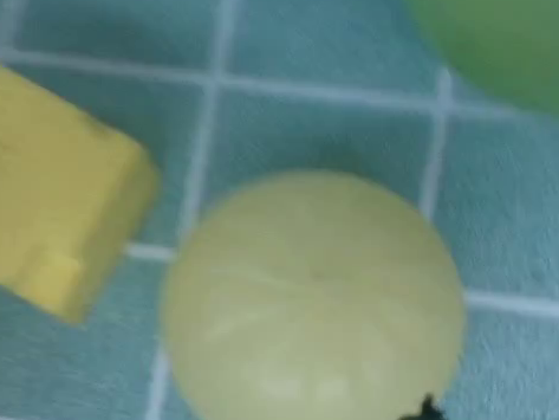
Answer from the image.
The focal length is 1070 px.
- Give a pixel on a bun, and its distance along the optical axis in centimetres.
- [312, 314], 18.0 centimetres
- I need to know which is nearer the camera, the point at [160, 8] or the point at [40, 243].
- The point at [40, 243]
